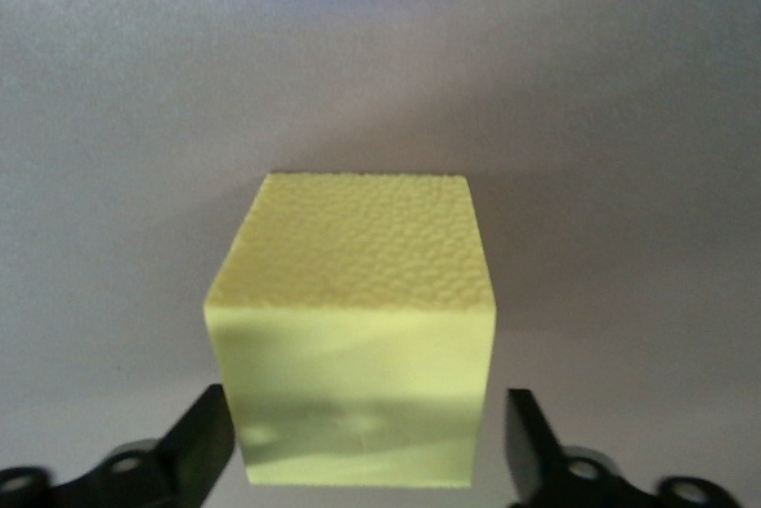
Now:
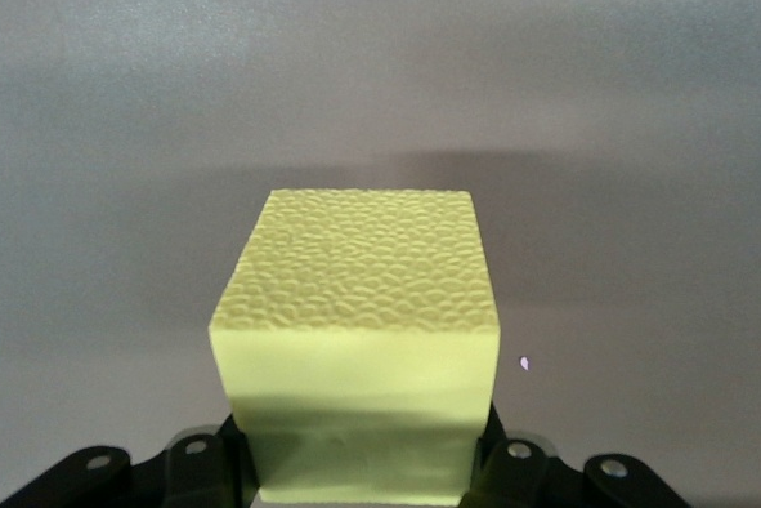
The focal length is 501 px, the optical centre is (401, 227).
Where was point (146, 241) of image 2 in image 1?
[335, 51]
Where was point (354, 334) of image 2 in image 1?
moved
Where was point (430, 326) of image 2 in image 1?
moved
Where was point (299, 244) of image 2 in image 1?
moved
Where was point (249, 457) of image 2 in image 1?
on the gripper
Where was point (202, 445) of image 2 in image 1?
on the gripper
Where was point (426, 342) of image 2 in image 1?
moved
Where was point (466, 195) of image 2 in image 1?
moved
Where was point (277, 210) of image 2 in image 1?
moved
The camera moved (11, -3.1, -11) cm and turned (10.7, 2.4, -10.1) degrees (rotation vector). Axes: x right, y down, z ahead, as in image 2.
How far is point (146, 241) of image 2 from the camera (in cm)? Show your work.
In image 1: (335, 51)
Lens distortion: small
Corrected for the turn = (335, 51) rotated by (-10.7, -2.4, 10.1) degrees = (340, 140)
Disparity in x = 340 - 146 = 194 px
Pixels from centre = 340 - 401 = -61 px
Depth = (focal length × move right - pixels from centre × move ahead) / disparity = (501 × 11 - (-61) × (-11)) / 194 = (5511 - 671) / 194 = 4840 / 194 = 24.9 cm
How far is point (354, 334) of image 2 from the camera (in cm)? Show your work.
In image 1: it moved, so can't triangulate
Estimated depth ≈ 10.2 cm
